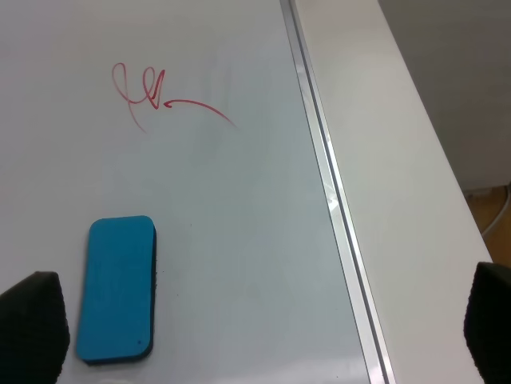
To grasp the eraser, the gripper must open about 5.7 centimeters.
Looking through the camera, the eraser is about 38.8 centimeters away.
Physically, the eraser is about 12.5 centimeters in length.
The notes is at a depth of 53.0 centimeters.
